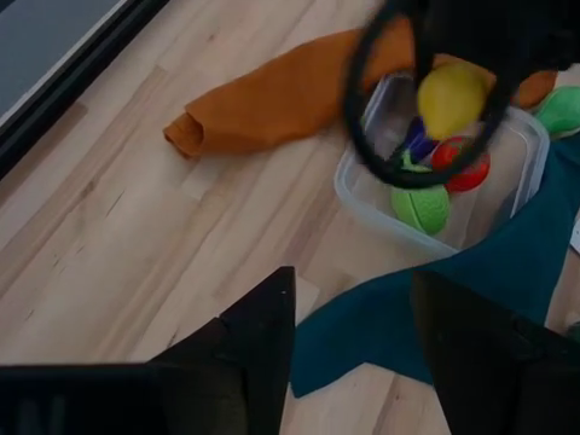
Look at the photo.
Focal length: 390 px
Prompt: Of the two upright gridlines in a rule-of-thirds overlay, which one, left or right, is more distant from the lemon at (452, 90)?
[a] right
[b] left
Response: b

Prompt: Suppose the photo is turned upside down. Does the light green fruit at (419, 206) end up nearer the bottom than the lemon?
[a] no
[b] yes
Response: a

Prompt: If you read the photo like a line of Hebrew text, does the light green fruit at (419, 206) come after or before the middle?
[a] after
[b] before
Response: b

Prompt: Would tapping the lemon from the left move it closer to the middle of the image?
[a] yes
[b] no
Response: b

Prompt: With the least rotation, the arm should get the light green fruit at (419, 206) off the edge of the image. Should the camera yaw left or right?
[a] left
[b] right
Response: a

